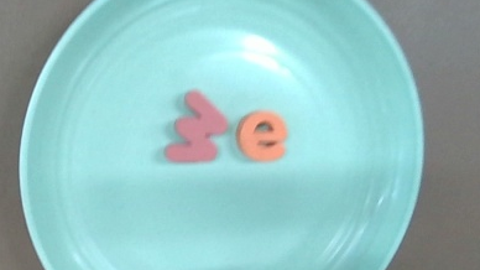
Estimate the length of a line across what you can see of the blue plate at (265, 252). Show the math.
Actual size ≈ 19.7 cm
Edges: (33, 91), (412, 211)
Apparent size = √((412 - 33)² + (211 - 91)²) = 398 px
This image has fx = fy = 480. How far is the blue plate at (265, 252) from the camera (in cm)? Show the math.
Depth = focal length · actual size / apparent size = 480 · 19.7 / 398 = 23.8 cm
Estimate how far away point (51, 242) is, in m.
0.225
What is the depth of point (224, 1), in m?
0.222
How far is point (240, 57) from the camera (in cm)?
23.2
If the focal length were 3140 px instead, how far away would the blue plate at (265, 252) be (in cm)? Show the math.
Depth = focal length · actual size / apparent size = 3140 · 19.7 / 398 = 155.4 cm
